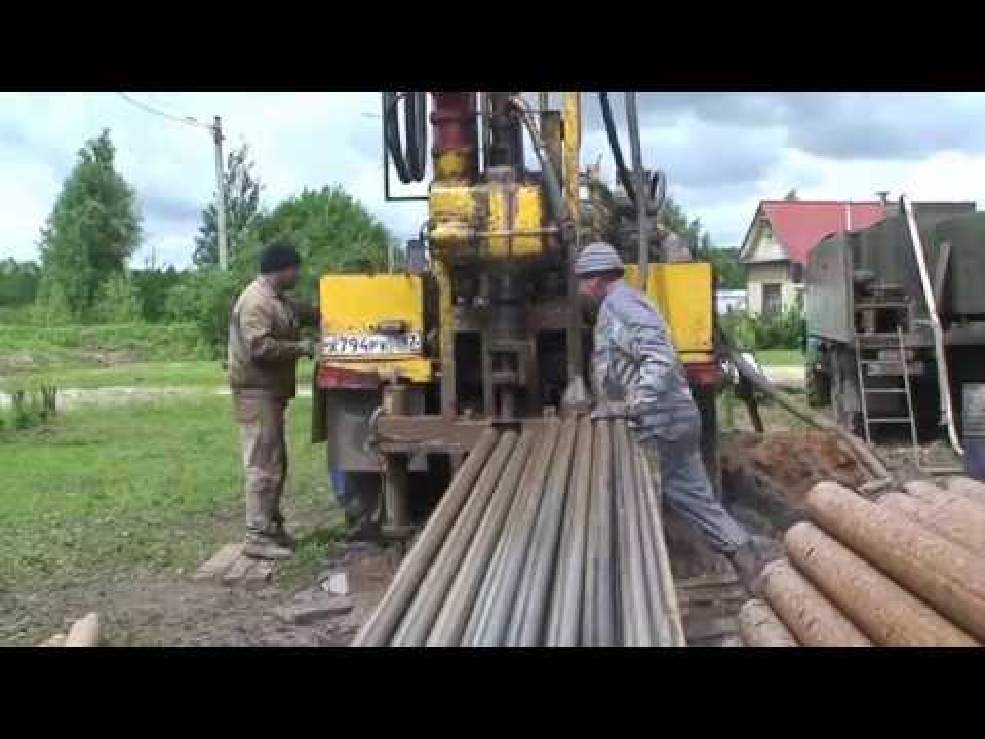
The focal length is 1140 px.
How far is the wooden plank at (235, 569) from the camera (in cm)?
651.8
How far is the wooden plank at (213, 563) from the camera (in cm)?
685.2
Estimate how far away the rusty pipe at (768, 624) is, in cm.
433.6
